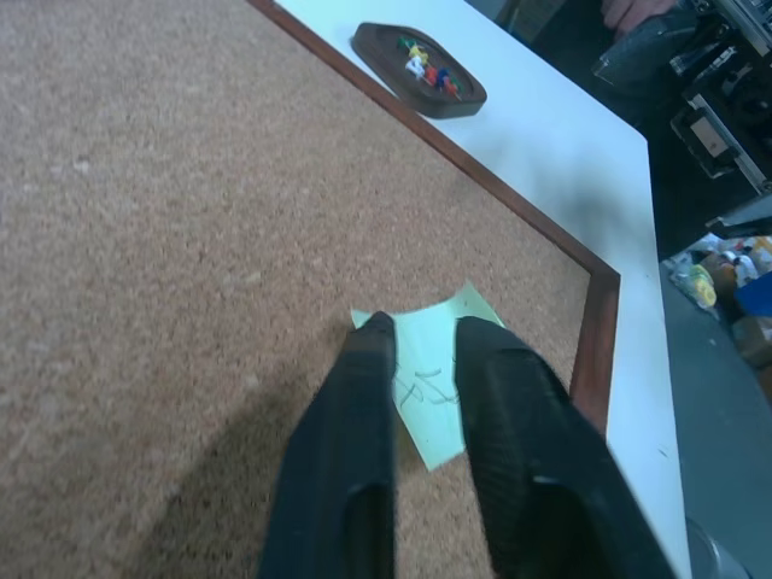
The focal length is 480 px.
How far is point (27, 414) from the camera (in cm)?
10.0
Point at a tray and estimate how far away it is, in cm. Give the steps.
Position in the image: (384, 62)
Edge pixels: (367, 22), (466, 115)
Size in the image = √((466 − 367)² + (115 − 22)²) = 136 px
Physical size ≈ 9.7 cm
Depth = focal length × physical size ÷ size in the image = 480 × 9.7 ÷ 136 = 34.2 cm
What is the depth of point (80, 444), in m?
0.101
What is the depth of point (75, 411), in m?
0.104
